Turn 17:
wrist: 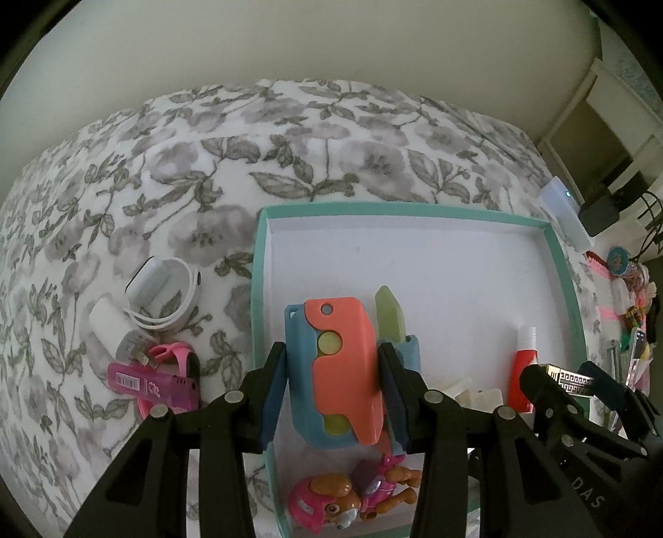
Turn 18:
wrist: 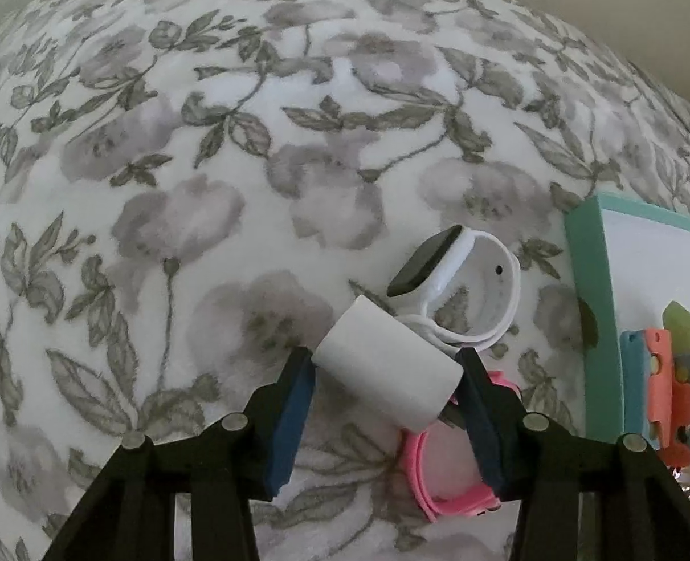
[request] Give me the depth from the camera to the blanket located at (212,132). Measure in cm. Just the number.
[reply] 16.6
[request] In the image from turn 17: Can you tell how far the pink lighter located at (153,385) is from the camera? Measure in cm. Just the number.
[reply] 11.8
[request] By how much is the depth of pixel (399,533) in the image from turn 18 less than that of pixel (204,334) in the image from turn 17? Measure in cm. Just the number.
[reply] 4.0
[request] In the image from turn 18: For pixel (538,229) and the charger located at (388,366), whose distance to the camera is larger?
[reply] pixel (538,229)
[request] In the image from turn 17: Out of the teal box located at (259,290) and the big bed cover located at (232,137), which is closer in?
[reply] teal box
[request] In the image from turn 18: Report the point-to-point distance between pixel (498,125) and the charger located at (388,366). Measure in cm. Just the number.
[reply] 17.0
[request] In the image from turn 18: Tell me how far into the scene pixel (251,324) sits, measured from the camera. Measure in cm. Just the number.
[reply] 14.1
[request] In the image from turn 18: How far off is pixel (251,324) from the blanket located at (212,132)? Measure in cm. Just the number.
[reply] 10.4
